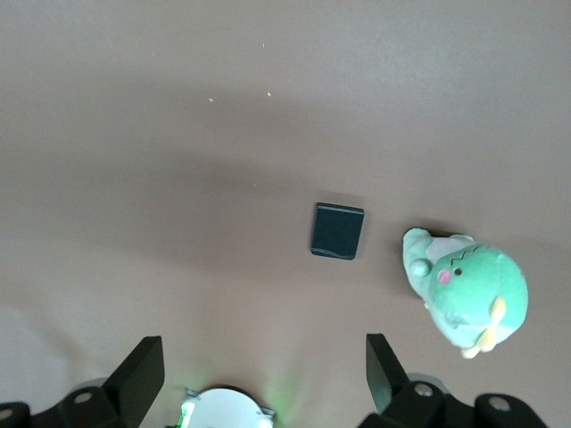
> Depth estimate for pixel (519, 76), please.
Around 43.5 centimeters.
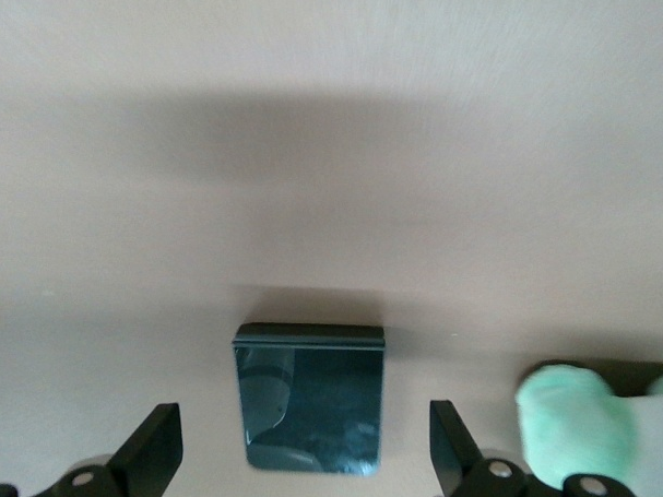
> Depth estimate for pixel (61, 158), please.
Around 18.9 centimeters.
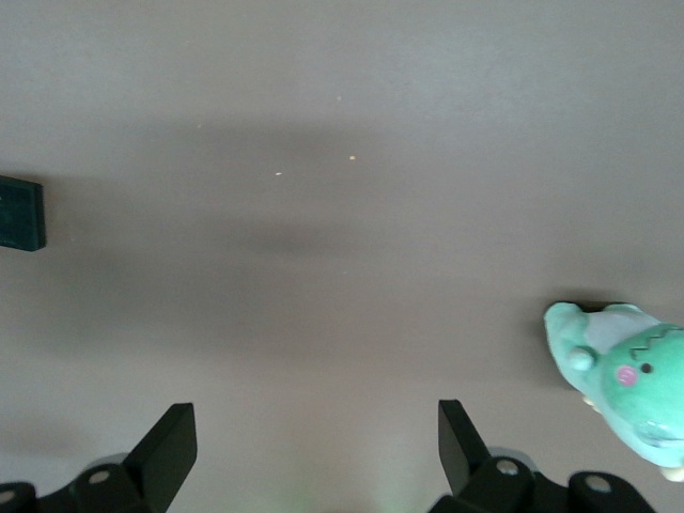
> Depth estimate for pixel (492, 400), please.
Around 53.7 centimeters.
